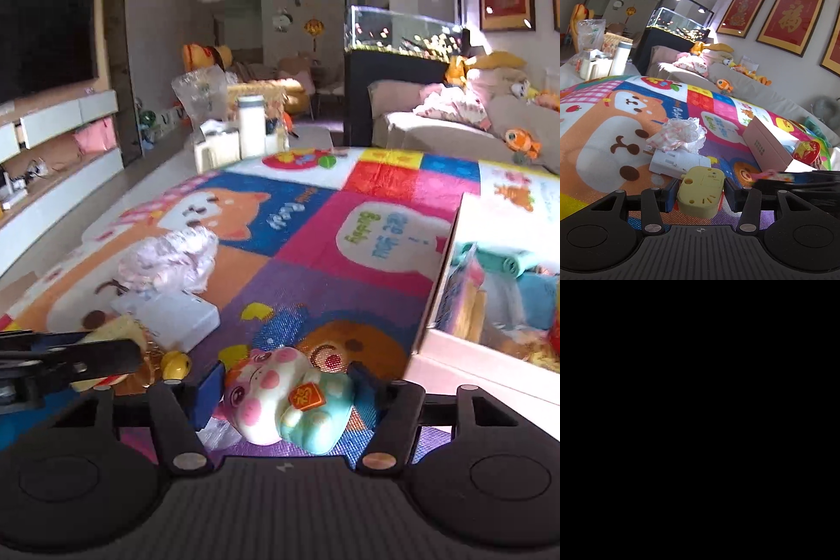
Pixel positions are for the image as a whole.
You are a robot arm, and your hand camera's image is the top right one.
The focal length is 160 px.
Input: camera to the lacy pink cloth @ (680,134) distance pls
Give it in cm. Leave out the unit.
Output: 18.5
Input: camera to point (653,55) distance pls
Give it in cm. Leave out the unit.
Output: 192.0
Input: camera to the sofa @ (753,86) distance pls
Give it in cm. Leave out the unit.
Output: 152.4
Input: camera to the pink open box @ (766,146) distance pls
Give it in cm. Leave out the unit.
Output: 31.6
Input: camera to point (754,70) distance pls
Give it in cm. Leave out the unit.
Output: 171.9
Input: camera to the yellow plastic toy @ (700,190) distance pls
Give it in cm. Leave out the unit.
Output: 12.6
